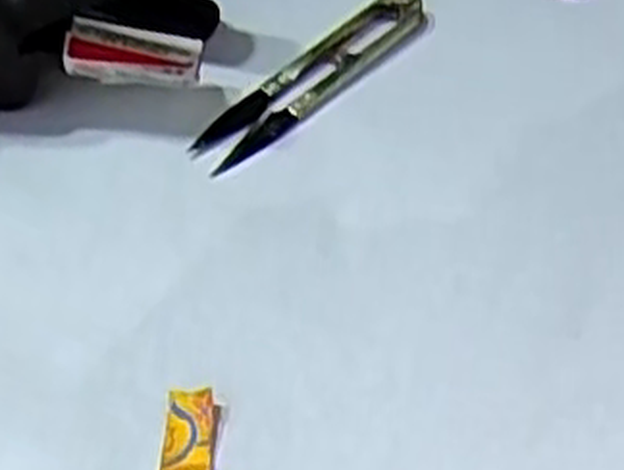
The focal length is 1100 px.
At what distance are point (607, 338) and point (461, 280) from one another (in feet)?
0.153

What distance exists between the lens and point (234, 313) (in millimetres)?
338

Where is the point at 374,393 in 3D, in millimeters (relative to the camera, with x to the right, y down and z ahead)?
(18, 46, 316)

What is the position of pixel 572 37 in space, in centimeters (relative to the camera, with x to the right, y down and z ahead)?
(9.6, -7.2, 40.1)

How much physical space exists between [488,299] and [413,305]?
0.074 ft

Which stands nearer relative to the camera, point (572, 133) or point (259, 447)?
point (259, 447)

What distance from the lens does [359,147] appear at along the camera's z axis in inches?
14.33

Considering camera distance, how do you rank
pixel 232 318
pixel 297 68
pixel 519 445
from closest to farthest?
pixel 519 445
pixel 232 318
pixel 297 68

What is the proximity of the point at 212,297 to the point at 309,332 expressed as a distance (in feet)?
0.110

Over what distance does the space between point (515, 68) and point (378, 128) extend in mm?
63

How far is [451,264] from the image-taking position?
0.337m

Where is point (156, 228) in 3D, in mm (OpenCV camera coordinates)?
(-50, -2, 358)

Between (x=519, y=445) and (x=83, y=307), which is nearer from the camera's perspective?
(x=519, y=445)

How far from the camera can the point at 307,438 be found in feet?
1.011

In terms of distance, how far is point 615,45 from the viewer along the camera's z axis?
400 millimetres

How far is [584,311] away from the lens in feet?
1.065

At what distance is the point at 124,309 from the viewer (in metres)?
0.342

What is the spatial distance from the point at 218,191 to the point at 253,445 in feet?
0.308

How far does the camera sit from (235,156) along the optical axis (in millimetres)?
376

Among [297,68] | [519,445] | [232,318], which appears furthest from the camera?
[297,68]

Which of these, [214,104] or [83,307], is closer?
[83,307]

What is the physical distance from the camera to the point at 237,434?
311 millimetres

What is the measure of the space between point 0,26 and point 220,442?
154 millimetres
